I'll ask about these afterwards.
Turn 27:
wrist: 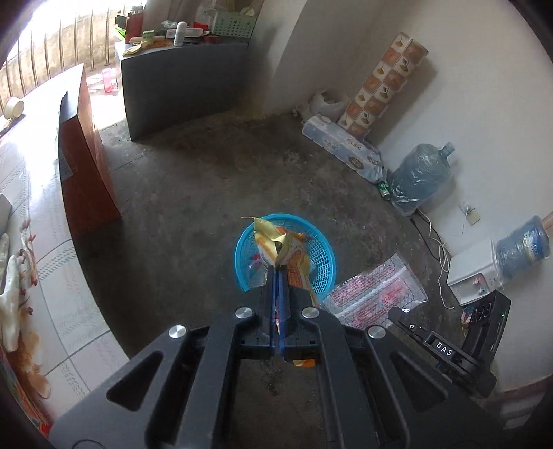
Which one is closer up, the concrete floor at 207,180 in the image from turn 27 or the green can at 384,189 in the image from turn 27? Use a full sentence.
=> Of the concrete floor at 207,180 in the image from turn 27 and the green can at 384,189 in the image from turn 27, nearest the camera position is the concrete floor.
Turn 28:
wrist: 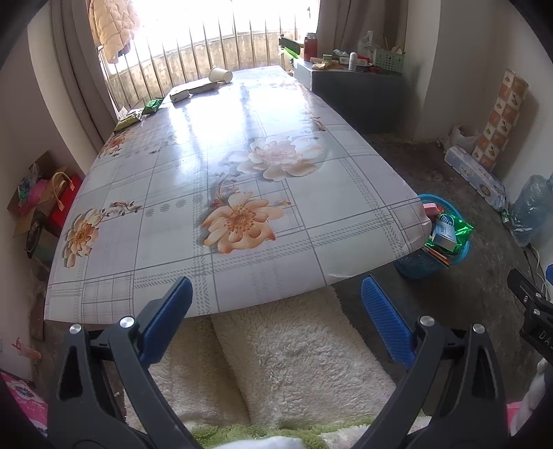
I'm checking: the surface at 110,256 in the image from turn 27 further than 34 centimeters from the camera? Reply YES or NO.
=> YES
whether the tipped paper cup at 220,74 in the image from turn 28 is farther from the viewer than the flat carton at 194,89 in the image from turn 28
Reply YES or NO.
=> YES
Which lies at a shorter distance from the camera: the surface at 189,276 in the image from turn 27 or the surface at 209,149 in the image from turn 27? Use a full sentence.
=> Of the surface at 189,276 in the image from turn 27 and the surface at 209,149 in the image from turn 27, the one in front from the camera's view is the surface at 189,276 in the image from turn 27.
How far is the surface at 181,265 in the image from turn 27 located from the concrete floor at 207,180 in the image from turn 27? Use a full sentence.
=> The segment joining the surface at 181,265 in the image from turn 27 and the concrete floor at 207,180 in the image from turn 27 has a length of 34 centimeters.
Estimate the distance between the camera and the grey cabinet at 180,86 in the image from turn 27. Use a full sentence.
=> The camera's distance to the grey cabinet at 180,86 in the image from turn 27 comes out to 69 centimeters.
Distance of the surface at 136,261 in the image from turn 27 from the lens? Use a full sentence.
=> Seen from the camera, the surface at 136,261 in the image from turn 27 lies at a depth of 55 centimeters.
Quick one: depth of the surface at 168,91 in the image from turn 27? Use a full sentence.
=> The range from the camera to the surface at 168,91 in the image from turn 27 is 67 centimeters.
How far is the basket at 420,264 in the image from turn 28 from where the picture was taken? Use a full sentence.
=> The z-distance from the camera to the basket at 420,264 in the image from turn 28 is 54 centimeters.
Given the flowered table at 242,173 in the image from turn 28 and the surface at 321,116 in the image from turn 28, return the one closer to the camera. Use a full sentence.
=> Depth-wise, of the flowered table at 242,173 in the image from turn 28 and the surface at 321,116 in the image from turn 28, the nearer is the flowered table at 242,173 in the image from turn 28.
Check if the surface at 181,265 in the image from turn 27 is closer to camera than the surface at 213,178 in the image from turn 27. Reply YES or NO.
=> YES
